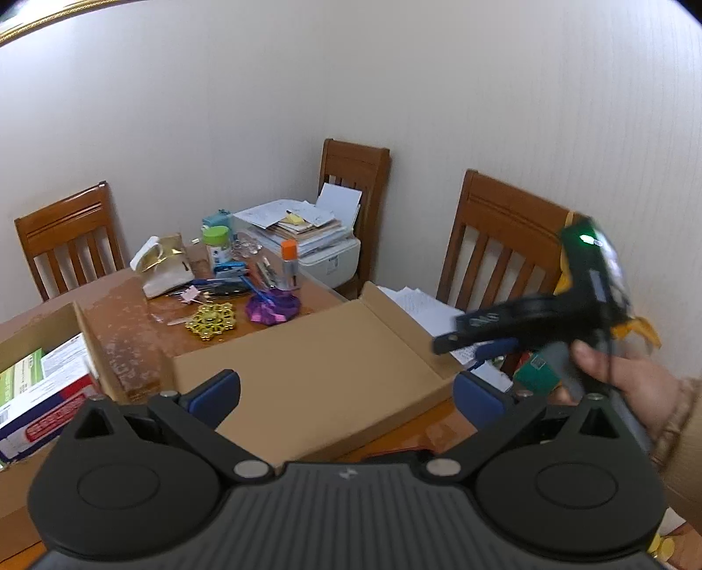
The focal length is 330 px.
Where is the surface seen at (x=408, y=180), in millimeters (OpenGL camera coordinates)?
(205, 394, -1070)

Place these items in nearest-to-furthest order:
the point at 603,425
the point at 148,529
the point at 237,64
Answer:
the point at 148,529 < the point at 603,425 < the point at 237,64

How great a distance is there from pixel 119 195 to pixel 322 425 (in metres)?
1.132

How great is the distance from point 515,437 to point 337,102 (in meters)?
1.404

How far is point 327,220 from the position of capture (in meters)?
1.121

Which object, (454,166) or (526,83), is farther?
(454,166)

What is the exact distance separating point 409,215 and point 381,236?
0.609 ft

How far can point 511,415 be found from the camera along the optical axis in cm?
7.9

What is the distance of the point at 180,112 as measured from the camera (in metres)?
0.939

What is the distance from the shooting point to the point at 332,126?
50.10 inches

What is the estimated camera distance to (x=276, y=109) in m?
1.155

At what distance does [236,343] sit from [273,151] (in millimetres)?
1078

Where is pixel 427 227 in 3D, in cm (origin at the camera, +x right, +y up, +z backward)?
(26.4, 22.8, -107.0)

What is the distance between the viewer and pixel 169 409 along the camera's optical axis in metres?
0.082

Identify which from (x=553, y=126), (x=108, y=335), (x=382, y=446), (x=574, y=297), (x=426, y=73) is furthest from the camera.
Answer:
(x=426, y=73)

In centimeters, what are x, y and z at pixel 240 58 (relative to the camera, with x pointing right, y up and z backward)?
(-41.2, 90.1, -95.5)

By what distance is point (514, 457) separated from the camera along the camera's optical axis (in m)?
0.058

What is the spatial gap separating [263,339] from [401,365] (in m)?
0.180

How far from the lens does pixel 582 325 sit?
190mm

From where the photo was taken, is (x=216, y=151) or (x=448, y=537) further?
(x=216, y=151)

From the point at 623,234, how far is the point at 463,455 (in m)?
0.804

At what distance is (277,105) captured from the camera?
3.773 feet

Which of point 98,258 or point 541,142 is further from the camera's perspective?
point 98,258
